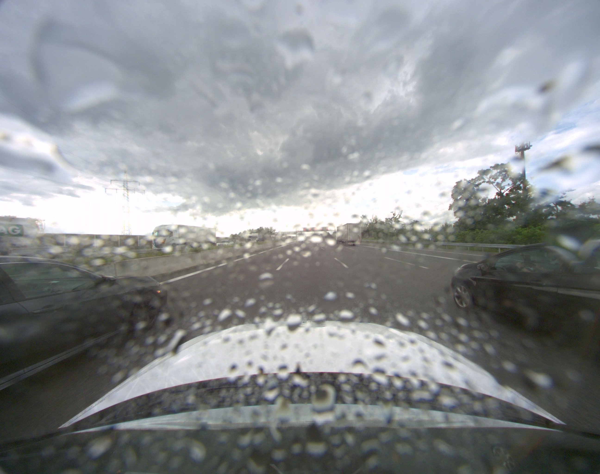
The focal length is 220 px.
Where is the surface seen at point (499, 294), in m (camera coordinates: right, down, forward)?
(3.25, 0.96, 3.72)

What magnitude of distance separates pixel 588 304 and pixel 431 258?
13.7 meters

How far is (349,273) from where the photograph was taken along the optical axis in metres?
9.63

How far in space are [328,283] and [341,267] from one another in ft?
13.2

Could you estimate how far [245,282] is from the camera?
8035 mm

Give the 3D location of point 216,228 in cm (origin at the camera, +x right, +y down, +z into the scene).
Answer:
(-1902, -145, 4854)

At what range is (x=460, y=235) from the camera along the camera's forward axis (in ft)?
101

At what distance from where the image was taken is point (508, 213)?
3257 cm

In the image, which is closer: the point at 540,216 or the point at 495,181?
the point at 540,216

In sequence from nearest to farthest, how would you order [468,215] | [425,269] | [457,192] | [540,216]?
1. [425,269]
2. [540,216]
3. [468,215]
4. [457,192]

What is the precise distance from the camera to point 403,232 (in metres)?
54.1

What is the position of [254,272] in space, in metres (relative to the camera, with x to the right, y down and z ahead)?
(-2.27, 1.67, 10.23)

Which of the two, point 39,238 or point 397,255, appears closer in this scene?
point 397,255

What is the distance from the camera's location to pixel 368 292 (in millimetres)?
6158

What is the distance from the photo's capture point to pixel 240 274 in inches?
385

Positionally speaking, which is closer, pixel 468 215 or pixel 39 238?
pixel 39 238

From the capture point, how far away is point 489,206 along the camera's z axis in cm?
3212

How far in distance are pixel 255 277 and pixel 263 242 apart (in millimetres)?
24378

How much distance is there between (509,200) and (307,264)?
3463 cm

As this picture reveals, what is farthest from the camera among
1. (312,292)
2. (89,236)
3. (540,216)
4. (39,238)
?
(89,236)

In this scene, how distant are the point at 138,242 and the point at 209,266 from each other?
4800 cm

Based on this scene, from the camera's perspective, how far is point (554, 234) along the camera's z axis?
59.5 ft

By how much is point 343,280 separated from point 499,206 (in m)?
36.0
